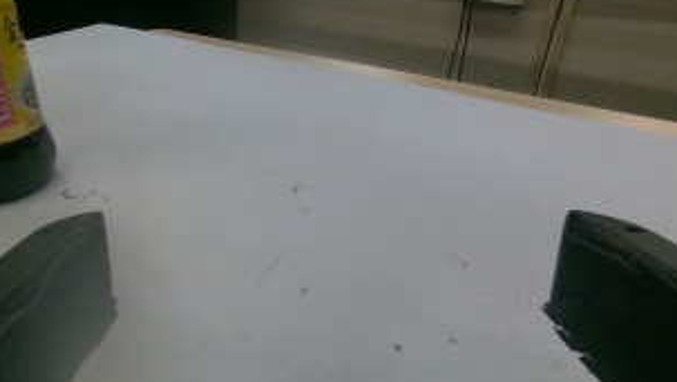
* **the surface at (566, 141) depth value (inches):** 14.2
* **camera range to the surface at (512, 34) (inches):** 56.7
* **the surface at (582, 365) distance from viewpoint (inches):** 7.2
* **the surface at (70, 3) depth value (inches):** 41.1
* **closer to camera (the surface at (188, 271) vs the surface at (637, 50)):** surface at (188, 271)
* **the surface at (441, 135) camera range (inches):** 14.2
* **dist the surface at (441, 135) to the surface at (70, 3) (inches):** 40.9
